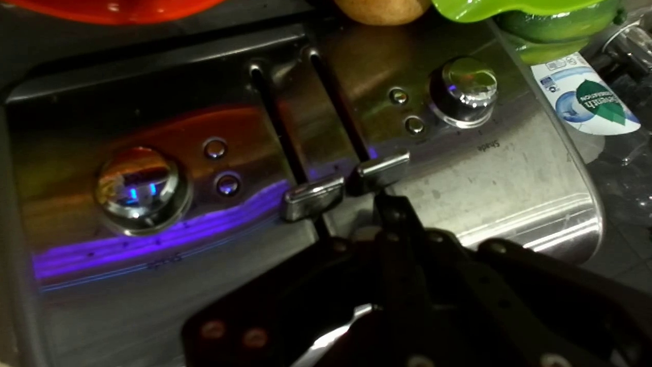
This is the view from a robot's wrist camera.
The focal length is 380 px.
Prompt: What distance separates point x=481, y=290 from the camera? Use cm.
Response: 9 cm

Prompt: Looking at this photo, what's the depth of the toaster at x=314, y=126? Use cm.
Response: 19 cm

Prompt: Find the difference in distance from the camera, point x=596, y=144 versus point x=464, y=109. Use cm.
Response: 14 cm

Prompt: the depth at point x=42, y=49? Use cm.
Response: 18 cm

Prompt: distance from camera to point x=291, y=28? Use cm.
Response: 21 cm

Prompt: Is it more than 10 cm from the camera to point x=239, y=66?
Response: yes

